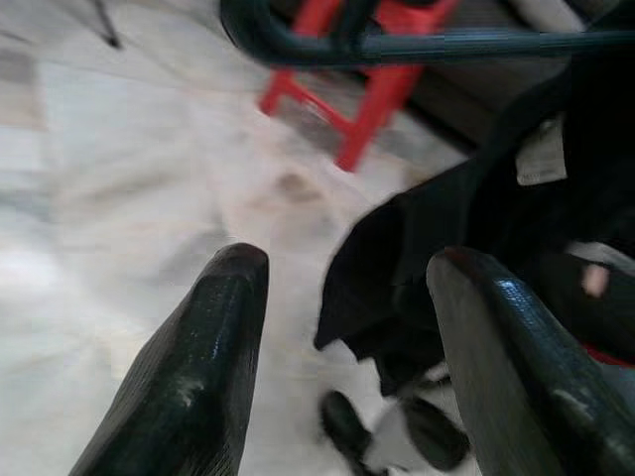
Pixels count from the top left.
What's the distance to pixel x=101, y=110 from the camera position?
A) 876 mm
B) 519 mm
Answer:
A) 876 mm
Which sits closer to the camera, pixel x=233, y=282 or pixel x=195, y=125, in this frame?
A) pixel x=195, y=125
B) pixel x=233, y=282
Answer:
B) pixel x=233, y=282
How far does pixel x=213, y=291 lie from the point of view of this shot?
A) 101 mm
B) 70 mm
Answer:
B) 70 mm
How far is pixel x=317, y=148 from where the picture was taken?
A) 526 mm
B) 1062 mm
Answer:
B) 1062 mm
